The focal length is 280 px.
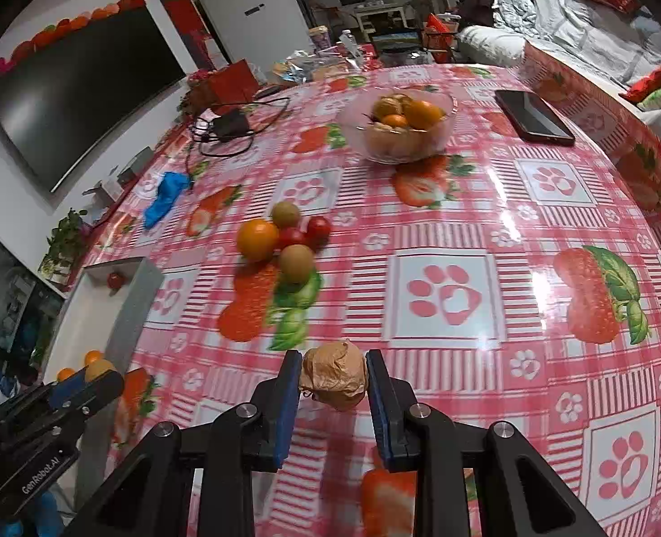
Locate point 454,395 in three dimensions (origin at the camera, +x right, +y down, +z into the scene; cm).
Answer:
(6.7, 6.7, 12.8)

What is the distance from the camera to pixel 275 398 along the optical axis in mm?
80

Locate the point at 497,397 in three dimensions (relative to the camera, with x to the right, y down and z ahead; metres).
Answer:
(0.090, 0.068, 0.119)

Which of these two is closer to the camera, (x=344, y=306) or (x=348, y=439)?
(x=348, y=439)

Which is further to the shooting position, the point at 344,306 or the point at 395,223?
the point at 395,223

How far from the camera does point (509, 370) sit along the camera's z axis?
125 mm

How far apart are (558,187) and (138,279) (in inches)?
16.38

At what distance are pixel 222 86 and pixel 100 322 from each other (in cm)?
249.1

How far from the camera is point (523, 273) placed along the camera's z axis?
6.08 inches

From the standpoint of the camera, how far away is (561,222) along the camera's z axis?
165 mm

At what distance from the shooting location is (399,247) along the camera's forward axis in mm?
198

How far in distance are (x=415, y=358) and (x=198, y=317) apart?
17.7 centimetres

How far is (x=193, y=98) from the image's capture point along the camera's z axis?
1.921m

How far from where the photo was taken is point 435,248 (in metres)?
0.187

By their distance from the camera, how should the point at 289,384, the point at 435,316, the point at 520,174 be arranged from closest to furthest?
1. the point at 289,384
2. the point at 435,316
3. the point at 520,174

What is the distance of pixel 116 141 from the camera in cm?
151.8

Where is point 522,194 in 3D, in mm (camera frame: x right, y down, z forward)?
(165, -67, 193)

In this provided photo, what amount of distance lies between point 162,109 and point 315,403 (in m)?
2.874

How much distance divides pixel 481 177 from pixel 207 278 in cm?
26.9

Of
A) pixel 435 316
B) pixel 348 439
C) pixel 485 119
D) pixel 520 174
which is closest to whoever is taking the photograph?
pixel 348 439

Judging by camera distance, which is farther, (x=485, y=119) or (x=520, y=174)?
(x=485, y=119)

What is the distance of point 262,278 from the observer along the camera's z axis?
0.221 m

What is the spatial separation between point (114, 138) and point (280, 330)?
7.737ft
